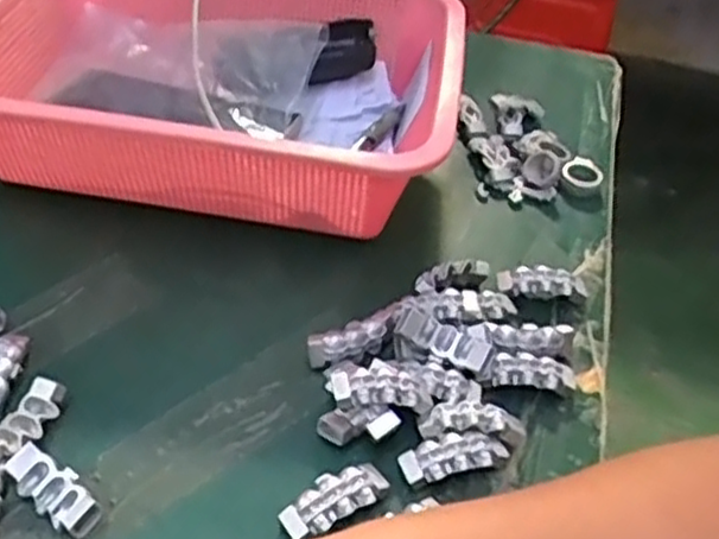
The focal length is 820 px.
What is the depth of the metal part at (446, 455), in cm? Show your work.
Opposite edges: (399, 468), (501, 442)
Actual span ≈ 4.6 cm
Span in the image = sqrt((501 - 399)^2 + (468 - 442)^2) = 105 px
Depth = focal length * actual span / span in the image = 820 * 4.6 / 105 = 35.9 cm
